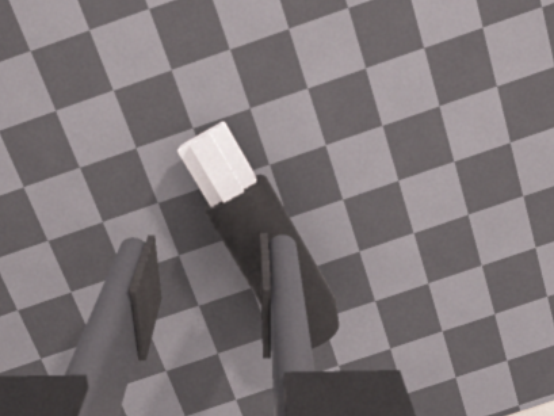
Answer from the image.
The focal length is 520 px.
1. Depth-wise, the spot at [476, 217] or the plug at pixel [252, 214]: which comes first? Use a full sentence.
Comparing how far the spot at [476, 217] and the plug at pixel [252, 214] are from the camera, the nearer is the plug at pixel [252, 214].
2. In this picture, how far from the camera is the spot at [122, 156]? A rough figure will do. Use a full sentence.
The camera sees the spot at [122, 156] at a depth of 12 cm.
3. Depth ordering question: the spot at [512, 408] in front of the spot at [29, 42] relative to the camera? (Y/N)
N.
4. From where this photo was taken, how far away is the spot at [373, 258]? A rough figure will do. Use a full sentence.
The camera is separated from the spot at [373, 258] by 13 cm.
